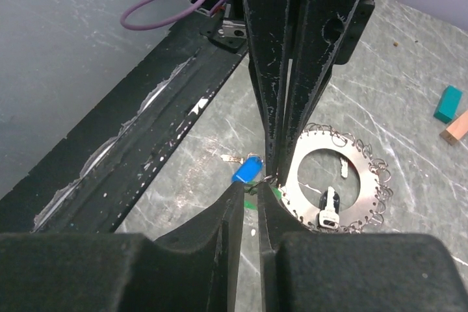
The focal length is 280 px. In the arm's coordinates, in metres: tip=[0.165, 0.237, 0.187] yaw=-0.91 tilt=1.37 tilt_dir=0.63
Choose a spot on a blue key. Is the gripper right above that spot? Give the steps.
Blue key: pixel (249, 169)
Going straight down, the gripper lands at: (229, 251)
Error right in the image ≈ 0.020 m
Error up in the image ≈ 0.099 m
Image right, in the arm's axes = (cos(yaw), sin(yaw)) = (cos(-0.91), sin(-0.91)) = (0.614, -0.790)
Image up, in the arm's axes = (-sin(yaw), cos(yaw)) = (0.790, 0.614)
Move = error right × image right + error up × image up = 0.020 × (0.614, -0.790) + 0.099 × (0.790, 0.614) = (0.090, 0.045) m
New position = tip + move = (0.165, 0.237) + (0.090, 0.045) = (0.255, 0.282) m
Length of the move = √(0.090² + 0.045²) = 0.101 m
Lined up (within 0.02 m)? 0.101 ≥ 0.02, so no
